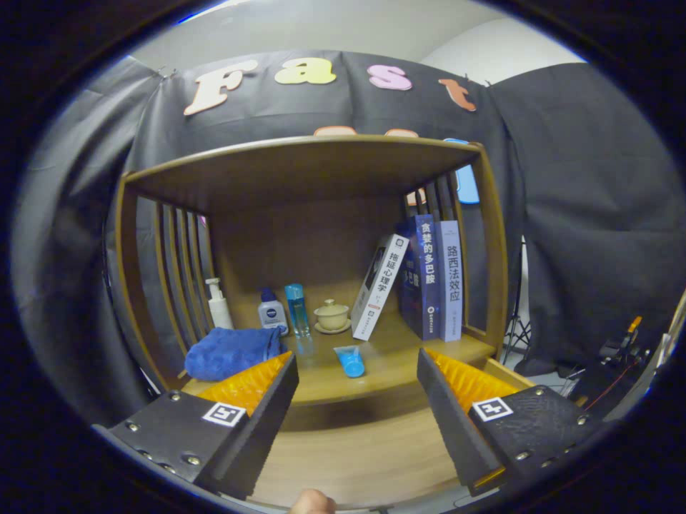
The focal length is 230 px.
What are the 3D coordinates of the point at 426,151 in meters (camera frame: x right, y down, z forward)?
(0.127, -0.191, 0.315)

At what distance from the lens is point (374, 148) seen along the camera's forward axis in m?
0.302

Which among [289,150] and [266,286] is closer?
[289,150]

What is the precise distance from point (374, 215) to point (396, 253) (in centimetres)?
21.8

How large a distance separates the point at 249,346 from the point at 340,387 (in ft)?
0.551

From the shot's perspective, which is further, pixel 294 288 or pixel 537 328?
pixel 537 328

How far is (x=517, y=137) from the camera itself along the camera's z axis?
797 millimetres

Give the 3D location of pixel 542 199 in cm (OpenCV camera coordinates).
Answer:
(91.0, -32.3, 75.4)

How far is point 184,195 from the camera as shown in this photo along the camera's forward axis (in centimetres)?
34.9

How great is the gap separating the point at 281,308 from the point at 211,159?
390 mm

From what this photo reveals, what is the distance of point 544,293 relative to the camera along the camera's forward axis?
2.623ft

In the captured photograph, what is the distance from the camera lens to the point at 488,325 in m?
0.324

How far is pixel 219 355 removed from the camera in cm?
30.6

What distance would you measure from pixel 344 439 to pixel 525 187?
1.287 m

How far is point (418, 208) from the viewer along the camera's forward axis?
54.8 cm

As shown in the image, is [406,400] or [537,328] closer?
[406,400]

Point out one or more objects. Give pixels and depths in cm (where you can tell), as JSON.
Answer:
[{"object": "lidded cup", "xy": [331, 314], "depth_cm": 48.8}, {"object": "folded blue towel", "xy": [231, 352], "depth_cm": 31.6}, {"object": "pump bottle", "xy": [219, 303], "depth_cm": 46.3}, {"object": "wooden panel", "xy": [354, 456]}, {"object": "small blue tube", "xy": [350, 360], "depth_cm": 31.9}, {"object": "tabletop", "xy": [389, 358], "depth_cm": 35.6}]

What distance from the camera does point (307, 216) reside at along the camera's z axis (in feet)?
1.943
